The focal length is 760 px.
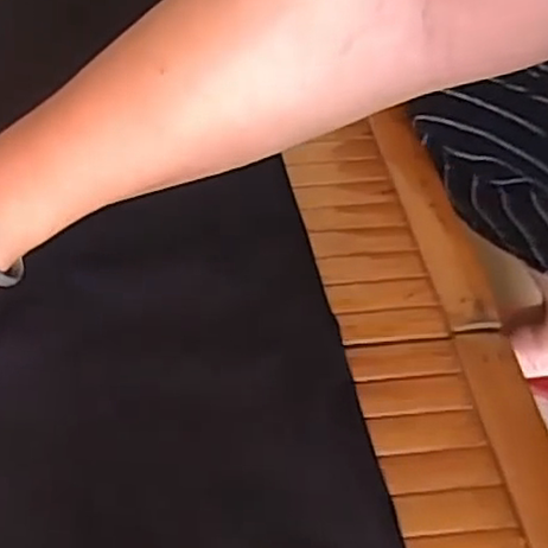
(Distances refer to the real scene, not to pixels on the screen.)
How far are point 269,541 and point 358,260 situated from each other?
0.151 metres

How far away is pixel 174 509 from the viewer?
0.328 meters

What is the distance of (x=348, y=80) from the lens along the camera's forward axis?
11.22 inches

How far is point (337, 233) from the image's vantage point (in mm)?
423

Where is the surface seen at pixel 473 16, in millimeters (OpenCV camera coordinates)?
(66, -87, 263)

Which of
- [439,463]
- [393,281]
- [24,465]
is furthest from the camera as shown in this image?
[393,281]

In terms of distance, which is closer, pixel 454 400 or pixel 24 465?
pixel 24 465

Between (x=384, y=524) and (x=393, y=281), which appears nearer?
(x=384, y=524)

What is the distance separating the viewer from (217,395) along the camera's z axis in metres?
0.360

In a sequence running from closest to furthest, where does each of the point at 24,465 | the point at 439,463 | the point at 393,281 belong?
the point at 24,465 → the point at 439,463 → the point at 393,281

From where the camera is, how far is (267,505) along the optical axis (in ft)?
1.092

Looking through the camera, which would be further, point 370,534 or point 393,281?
point 393,281

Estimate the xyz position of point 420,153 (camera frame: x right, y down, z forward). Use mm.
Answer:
(80, -68, 442)

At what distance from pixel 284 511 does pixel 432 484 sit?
0.215 feet

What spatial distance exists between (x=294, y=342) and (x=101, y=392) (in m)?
0.095

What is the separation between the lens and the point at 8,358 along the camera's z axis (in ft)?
1.132

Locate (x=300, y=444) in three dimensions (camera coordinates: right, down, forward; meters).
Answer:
(0.010, 0.073, 0.351)

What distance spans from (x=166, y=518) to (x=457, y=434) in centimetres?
13.3

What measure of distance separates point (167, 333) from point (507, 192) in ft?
0.726

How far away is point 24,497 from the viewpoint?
31.8cm

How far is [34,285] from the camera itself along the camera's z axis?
14.06 inches

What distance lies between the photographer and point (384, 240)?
0.423 m

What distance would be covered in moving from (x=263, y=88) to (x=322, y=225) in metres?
0.153
